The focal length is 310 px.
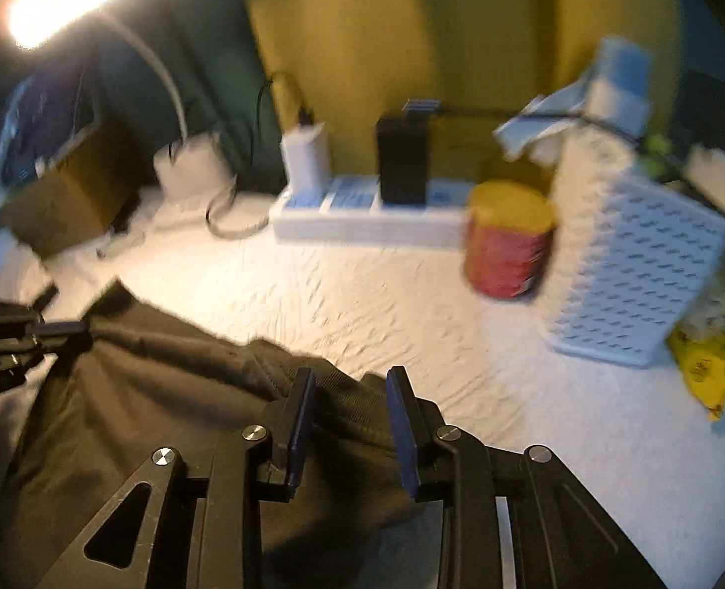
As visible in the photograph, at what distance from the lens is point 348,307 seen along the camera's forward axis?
0.20 metres

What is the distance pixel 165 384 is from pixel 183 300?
0.09 metres

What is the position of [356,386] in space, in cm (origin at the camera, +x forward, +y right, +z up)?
(13.8, -0.3, -4.2)

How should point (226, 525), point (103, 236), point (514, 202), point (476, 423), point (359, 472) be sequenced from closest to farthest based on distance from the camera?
point (226, 525)
point (359, 472)
point (476, 423)
point (514, 202)
point (103, 236)

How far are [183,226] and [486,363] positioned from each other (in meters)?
0.31

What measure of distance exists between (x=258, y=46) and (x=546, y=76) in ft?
0.78

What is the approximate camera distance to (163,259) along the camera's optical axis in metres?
0.25

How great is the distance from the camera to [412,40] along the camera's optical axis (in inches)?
5.98

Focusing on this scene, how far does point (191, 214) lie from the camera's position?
0.29m

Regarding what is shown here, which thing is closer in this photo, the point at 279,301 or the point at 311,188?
the point at 279,301

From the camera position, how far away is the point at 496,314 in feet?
0.59

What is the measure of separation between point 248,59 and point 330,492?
0.33 metres

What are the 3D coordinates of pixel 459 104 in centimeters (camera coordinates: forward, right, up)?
(19.0, 7.4, 14.2)

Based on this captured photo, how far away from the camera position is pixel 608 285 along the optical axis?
0.370ft

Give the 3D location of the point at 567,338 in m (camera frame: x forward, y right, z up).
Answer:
(0.145, 0.116, -0.024)

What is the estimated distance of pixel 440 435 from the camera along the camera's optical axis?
7.8 centimetres

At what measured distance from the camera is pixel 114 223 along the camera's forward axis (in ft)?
0.98

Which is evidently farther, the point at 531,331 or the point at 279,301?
the point at 279,301

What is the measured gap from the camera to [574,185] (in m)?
0.12

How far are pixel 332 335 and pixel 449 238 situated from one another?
11.1 cm

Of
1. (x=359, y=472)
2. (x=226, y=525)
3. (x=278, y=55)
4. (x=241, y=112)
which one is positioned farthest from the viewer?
(x=241, y=112)

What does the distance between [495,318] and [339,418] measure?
111 mm

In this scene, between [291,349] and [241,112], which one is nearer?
[291,349]
